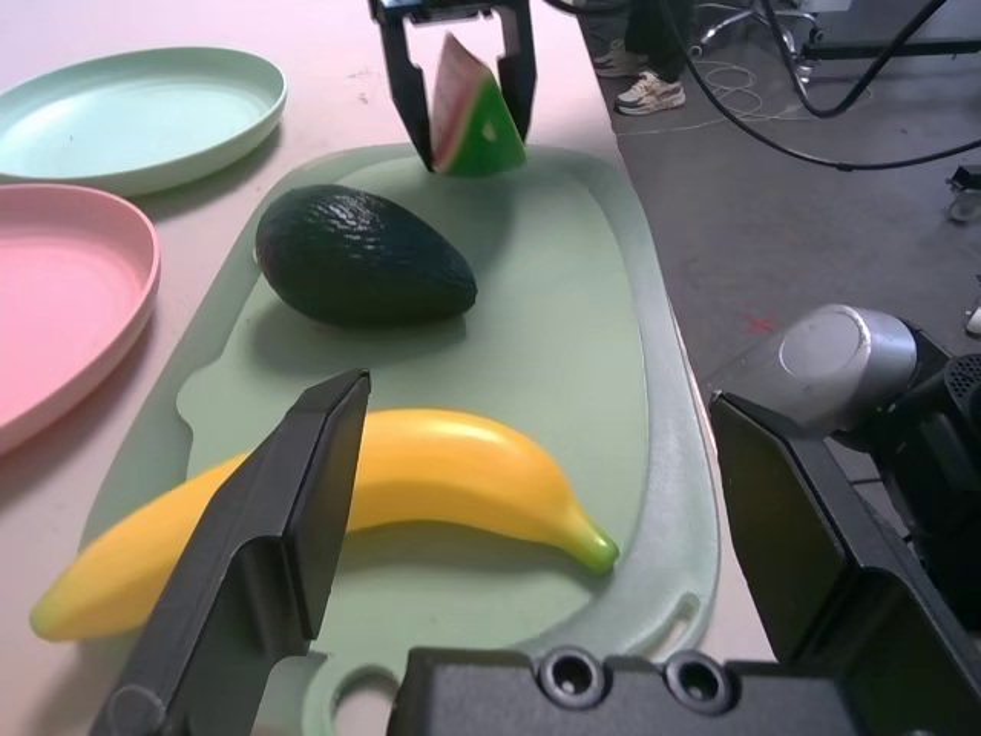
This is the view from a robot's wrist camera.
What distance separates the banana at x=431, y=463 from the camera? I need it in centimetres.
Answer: 18.7
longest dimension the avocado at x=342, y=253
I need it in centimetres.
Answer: 9.4
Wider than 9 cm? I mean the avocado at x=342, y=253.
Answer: no
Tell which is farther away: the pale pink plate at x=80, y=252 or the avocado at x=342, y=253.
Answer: pale pink plate
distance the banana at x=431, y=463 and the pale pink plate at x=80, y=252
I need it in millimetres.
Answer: 252
